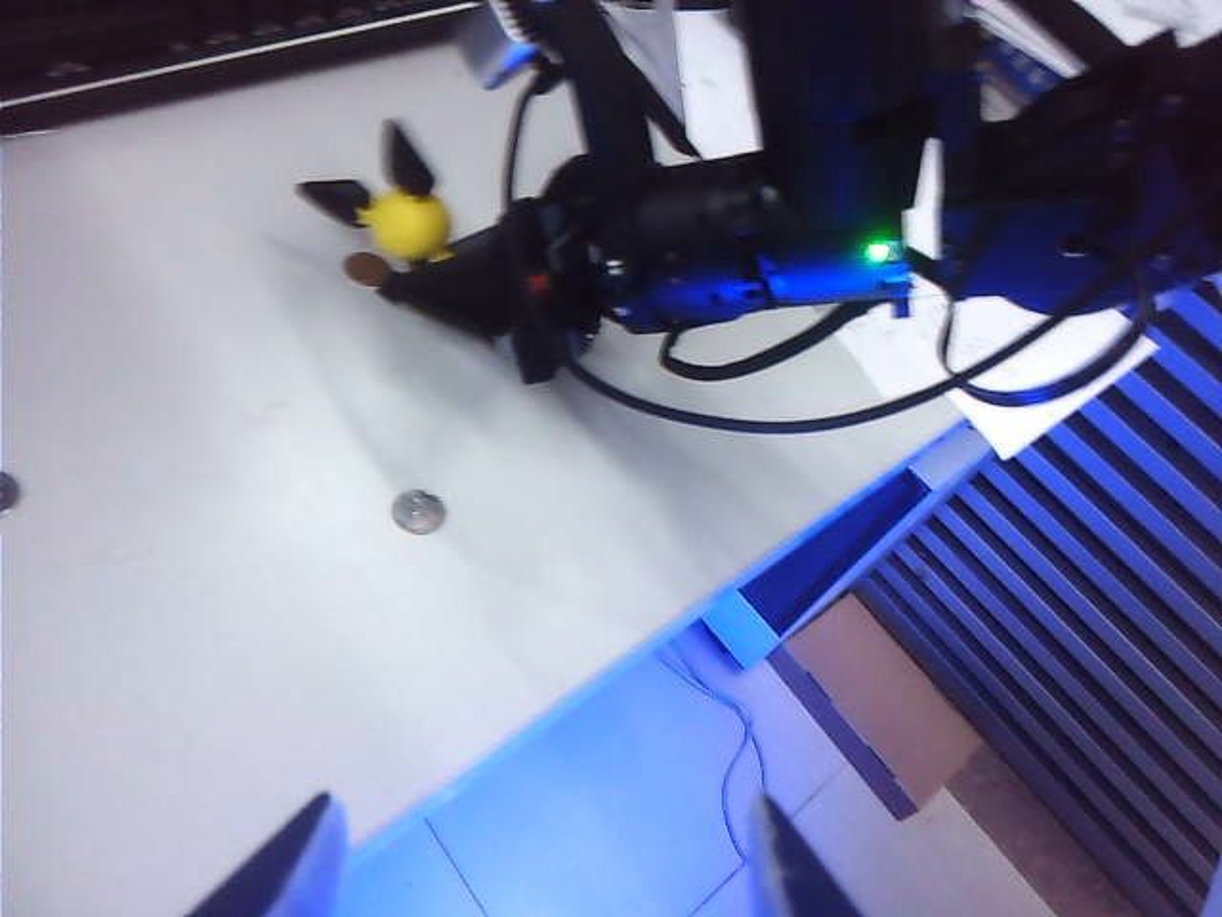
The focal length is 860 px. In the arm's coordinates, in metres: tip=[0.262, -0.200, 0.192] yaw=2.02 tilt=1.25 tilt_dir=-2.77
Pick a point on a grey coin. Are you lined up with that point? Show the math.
Grey coin: pixel (417, 509)
Going straight down, the gripper lands: below the image
Offset right in the image: about -0.028 m
Offset up in the image: about 0.162 m
Image right, in the arm's axes = (cos(yaw), sin(yaw)) = (cos(2.02), sin(2.02)) = (-0.434, 0.901)
Image up, in the arm's axes = (-sin(yaw), cos(yaw)) = (-0.901, -0.434)
Move = offset right * image right + offset up * image up = -0.028 * (-0.434, 0.901) + 0.162 * (-0.901, -0.434) = (-0.134, -0.096) m
Target = tip + move = (0.262, -0.200) + (-0.134, -0.096) = (0.128, -0.296) m
Length of the move = sqrt((-0.134)^2 + (-0.096)^2) = 0.165 m
Lined up (within 0.02 m)? 0.165 >= 0.02, so no
